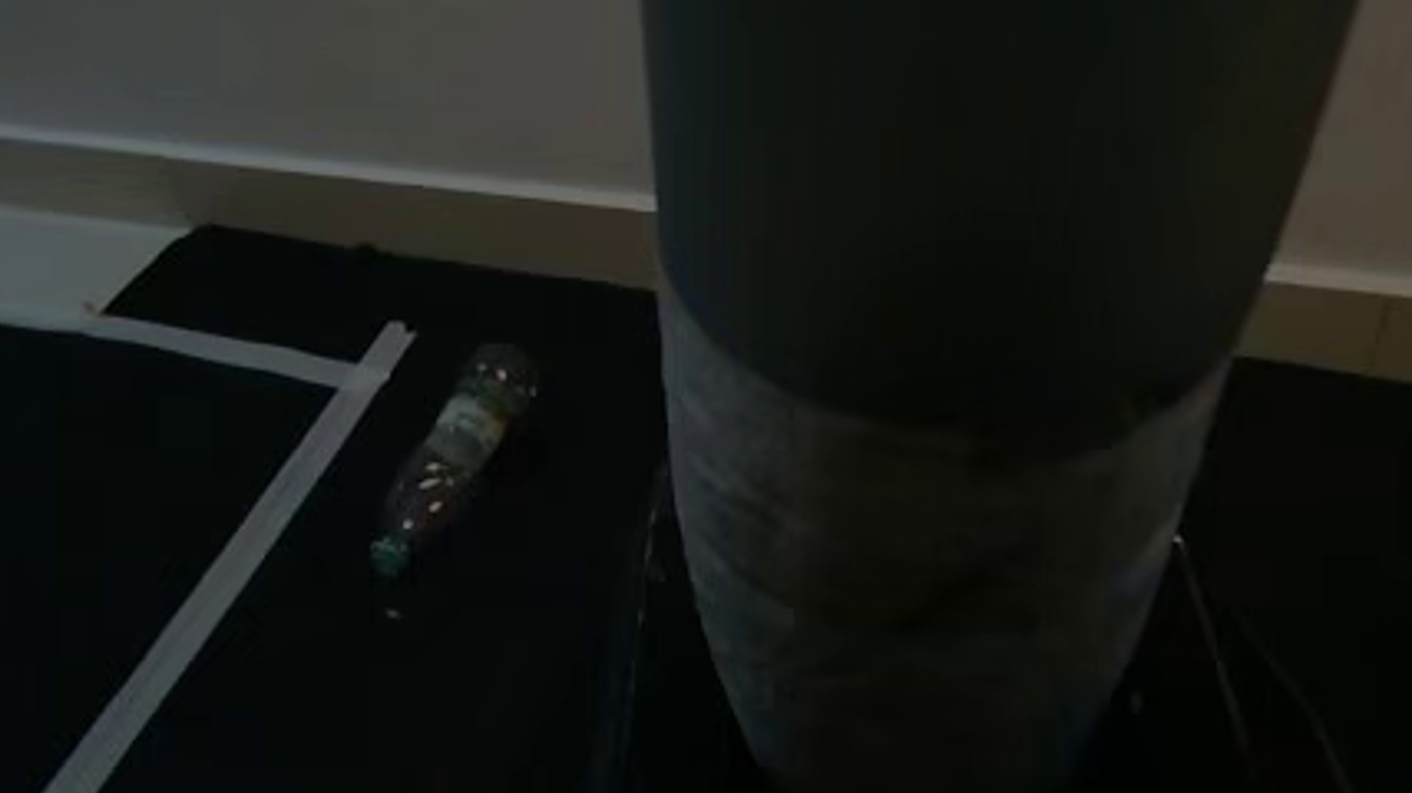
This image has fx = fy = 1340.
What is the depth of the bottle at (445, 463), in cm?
89.8
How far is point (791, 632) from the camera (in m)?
0.062
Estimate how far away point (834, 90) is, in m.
0.057
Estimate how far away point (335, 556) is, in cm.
87.1
